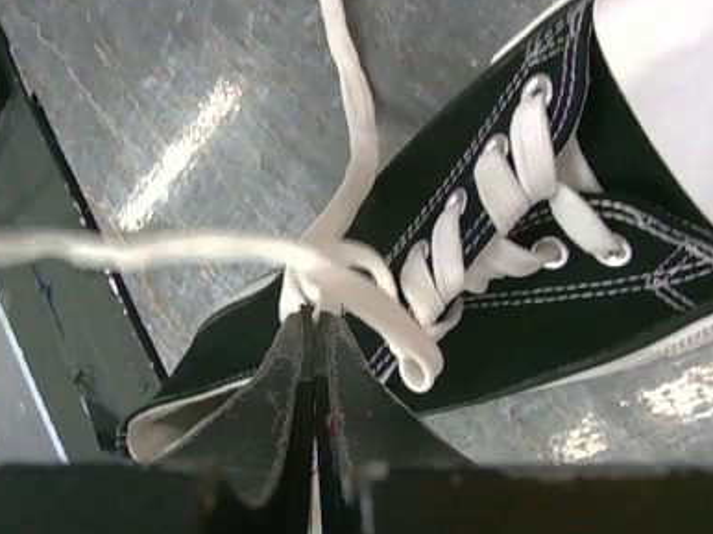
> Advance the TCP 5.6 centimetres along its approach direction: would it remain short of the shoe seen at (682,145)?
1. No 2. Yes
1
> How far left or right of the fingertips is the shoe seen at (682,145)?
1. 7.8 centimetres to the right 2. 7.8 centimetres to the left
1
